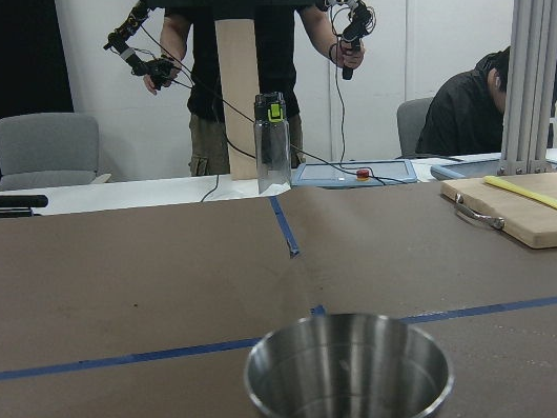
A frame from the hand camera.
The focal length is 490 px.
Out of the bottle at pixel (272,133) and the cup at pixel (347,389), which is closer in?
Looks like the cup.
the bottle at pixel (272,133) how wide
Looks like 66 millimeters.
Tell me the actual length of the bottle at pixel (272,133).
It's about 175 millimeters long.
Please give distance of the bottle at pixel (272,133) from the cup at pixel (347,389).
That's roughly 837 millimeters.
